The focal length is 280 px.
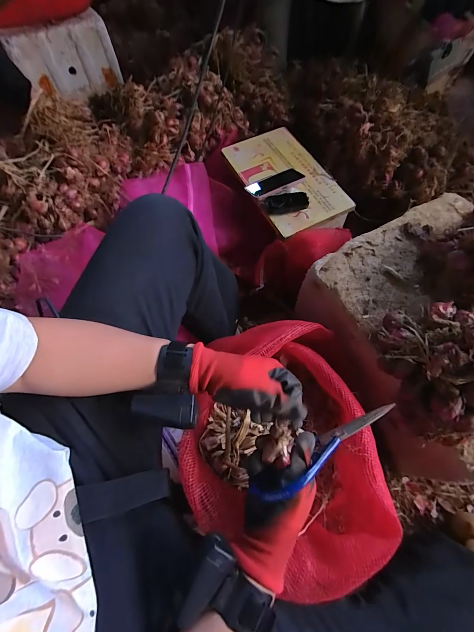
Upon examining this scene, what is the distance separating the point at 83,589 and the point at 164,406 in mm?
152

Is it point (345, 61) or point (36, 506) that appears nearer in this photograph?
point (36, 506)

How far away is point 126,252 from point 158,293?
0.218ft

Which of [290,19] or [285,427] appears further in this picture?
[290,19]

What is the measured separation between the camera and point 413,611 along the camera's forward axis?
0.40 meters

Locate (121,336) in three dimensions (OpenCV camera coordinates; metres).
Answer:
(-0.132, 0.023, 0.335)

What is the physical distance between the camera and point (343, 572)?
12.95 inches

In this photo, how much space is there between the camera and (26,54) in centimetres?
112.0

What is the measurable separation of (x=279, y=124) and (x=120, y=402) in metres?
1.09

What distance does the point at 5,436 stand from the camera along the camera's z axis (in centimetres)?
26.5

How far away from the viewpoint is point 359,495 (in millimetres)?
428

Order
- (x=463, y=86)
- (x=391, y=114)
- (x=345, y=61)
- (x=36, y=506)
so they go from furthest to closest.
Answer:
1. (x=463, y=86)
2. (x=345, y=61)
3. (x=391, y=114)
4. (x=36, y=506)

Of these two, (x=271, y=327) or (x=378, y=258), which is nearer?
(x=271, y=327)

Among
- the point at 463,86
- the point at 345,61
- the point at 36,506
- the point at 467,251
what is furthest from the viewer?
the point at 463,86

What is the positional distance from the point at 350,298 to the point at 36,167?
954 millimetres

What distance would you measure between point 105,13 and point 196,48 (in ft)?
2.74

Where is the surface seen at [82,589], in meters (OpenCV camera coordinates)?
(-0.125, 0.223, 0.239)

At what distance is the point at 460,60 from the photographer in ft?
4.05

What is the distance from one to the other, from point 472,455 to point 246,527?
1.172 ft

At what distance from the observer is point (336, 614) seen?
1.186 feet

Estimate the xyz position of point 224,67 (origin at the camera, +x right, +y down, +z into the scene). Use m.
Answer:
(-0.045, -0.999, 1.137)

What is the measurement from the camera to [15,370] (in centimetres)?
28.3

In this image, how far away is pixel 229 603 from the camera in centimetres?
27.0
